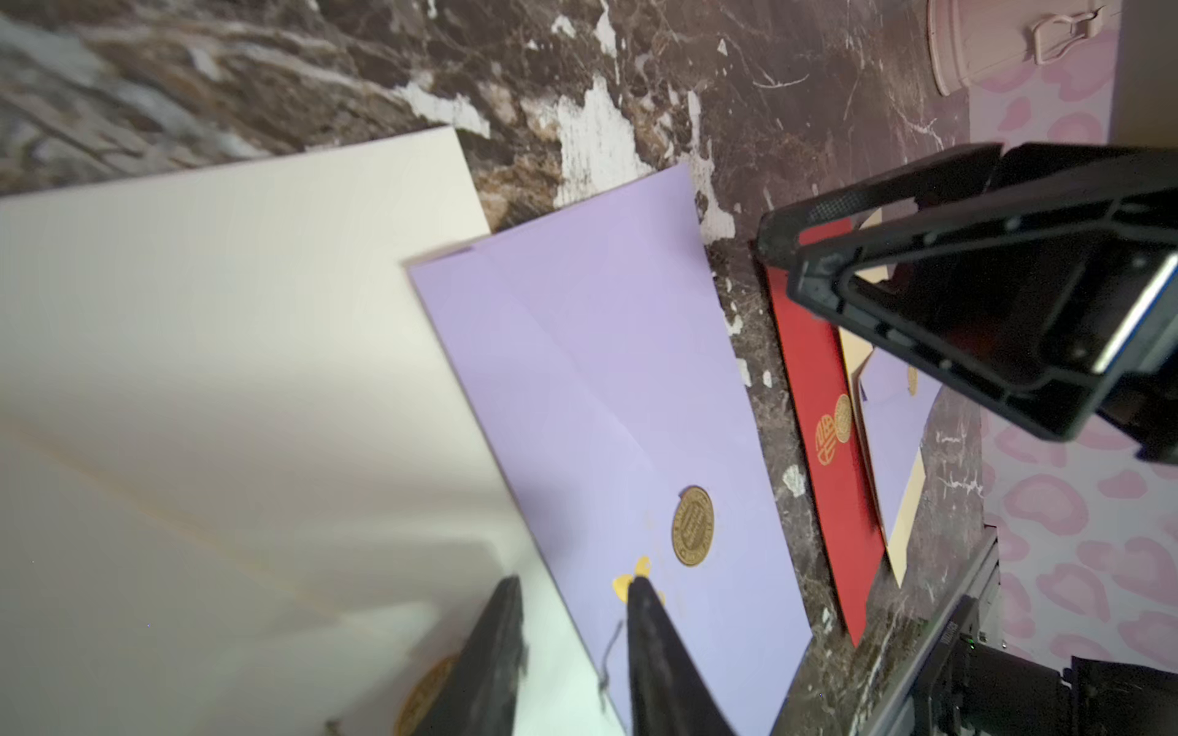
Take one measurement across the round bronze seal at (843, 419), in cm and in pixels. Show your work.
Physical size: about 2.6 cm
Endpoints: (843, 394), (843, 442)
Apparent size = 442 - 394 = 48 px
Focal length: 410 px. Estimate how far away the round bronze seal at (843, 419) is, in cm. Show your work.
Distance from the camera = focal length * physical size / apparent size = 410 * 2.6 / 48 = 22.2 cm
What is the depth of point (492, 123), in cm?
10.5
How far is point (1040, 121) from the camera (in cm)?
52.7
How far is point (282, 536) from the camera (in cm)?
7.6
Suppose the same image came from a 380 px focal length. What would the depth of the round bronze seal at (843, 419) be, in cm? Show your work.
Distance from the camera = focal length * physical size / apparent size = 380 * 2.6 / 48 = 20.6 cm
